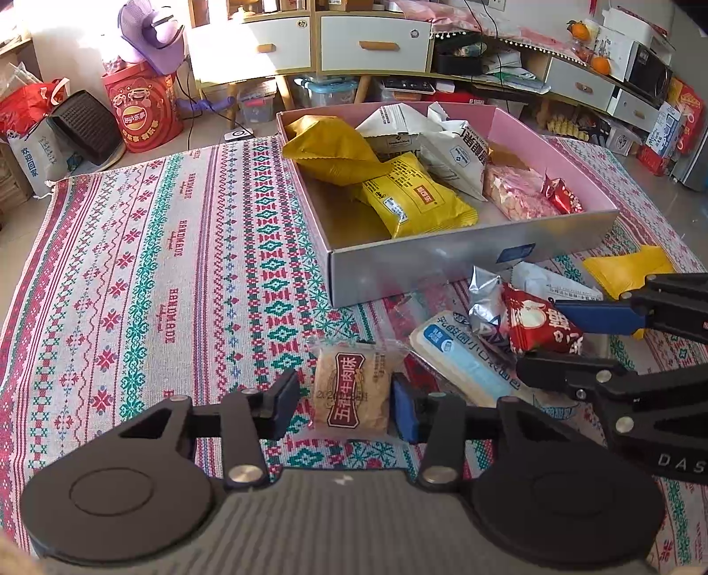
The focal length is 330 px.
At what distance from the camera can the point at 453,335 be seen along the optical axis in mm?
158

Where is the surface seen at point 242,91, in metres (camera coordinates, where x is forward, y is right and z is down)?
(0.913, -0.342, -0.714)

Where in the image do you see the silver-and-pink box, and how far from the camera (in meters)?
(465, 252), 0.180 meters

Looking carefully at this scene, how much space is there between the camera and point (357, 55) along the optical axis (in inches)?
33.15

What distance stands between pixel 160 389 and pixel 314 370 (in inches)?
3.40

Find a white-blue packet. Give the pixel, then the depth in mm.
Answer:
(465, 367), 148 mm

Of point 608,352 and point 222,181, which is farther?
point 222,181

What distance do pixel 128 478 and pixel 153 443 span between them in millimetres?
14

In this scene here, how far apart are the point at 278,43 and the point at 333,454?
3.572 ft

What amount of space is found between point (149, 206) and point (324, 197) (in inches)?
6.19

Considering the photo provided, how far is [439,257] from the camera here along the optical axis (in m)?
0.18

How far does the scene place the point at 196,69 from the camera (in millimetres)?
769

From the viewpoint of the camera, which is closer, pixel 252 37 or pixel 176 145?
pixel 252 37

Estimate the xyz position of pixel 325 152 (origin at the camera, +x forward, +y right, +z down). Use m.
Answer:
(0.198, -0.012, -0.097)

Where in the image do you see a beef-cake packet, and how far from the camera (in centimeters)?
(352,389), 13.6 centimeters

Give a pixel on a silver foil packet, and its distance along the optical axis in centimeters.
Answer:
[485, 292], 17.6 centimeters

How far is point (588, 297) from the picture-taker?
0.17 m

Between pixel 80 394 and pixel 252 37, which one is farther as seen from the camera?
pixel 252 37

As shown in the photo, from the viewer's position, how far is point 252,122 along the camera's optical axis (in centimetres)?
100.8

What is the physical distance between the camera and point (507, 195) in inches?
8.97

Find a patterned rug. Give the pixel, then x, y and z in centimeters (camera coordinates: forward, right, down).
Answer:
(155,266), at (20.5, -13.3, -2.6)

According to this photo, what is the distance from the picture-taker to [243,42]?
73.9 cm
